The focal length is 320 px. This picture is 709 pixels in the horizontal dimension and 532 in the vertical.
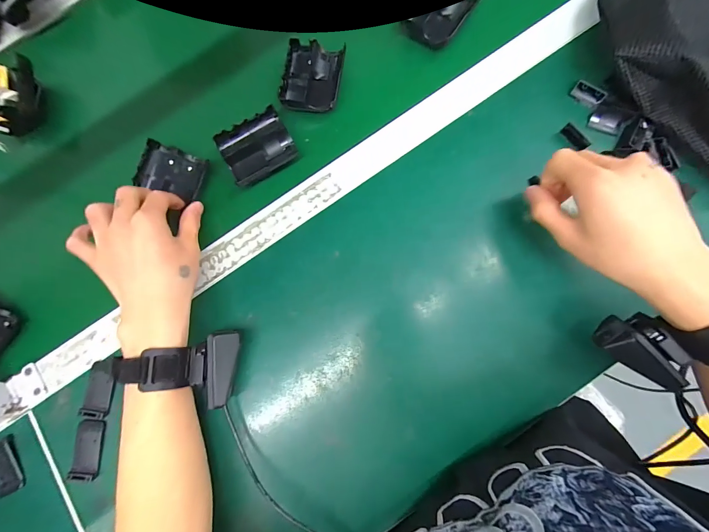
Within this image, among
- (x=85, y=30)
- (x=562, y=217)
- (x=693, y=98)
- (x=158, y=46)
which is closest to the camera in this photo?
(x=562, y=217)

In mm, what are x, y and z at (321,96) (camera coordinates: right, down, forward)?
(-38, -200, 375)

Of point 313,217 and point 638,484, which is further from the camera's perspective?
point 313,217

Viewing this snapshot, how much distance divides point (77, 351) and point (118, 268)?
147mm

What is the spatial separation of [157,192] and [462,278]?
33.1 centimetres

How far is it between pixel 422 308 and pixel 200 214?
0.268 meters

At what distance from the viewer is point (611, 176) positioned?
0.231m

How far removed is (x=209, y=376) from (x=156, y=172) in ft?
0.773

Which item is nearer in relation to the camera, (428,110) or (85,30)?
(428,110)

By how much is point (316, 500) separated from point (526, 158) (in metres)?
0.418

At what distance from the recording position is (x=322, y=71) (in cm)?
36.9

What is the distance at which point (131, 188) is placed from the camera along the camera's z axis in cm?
31.2

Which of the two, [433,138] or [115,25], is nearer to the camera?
[433,138]

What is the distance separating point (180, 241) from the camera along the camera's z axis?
0.311 metres

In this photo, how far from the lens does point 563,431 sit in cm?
28.1

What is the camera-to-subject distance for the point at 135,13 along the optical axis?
63.2 centimetres

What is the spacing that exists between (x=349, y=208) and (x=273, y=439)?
254 mm

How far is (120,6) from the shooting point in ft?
1.950

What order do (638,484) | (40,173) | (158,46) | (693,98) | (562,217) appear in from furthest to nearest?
(158,46)
(40,173)
(693,98)
(562,217)
(638,484)

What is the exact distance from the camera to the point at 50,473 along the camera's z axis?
1.063 ft

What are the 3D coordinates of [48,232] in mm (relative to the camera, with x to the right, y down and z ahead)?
(-419, -46, 435)

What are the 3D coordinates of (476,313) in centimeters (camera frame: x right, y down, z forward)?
(13.3, 5.2, 34.7)

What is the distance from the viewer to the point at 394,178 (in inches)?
14.11
